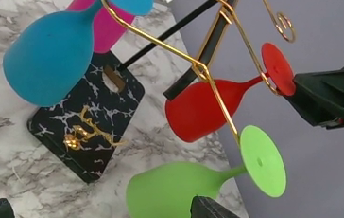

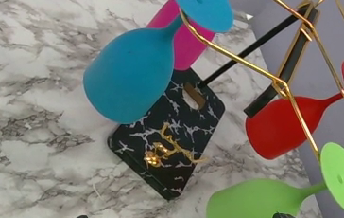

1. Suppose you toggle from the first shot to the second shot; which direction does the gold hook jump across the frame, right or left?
right
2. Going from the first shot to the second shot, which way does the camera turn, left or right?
left
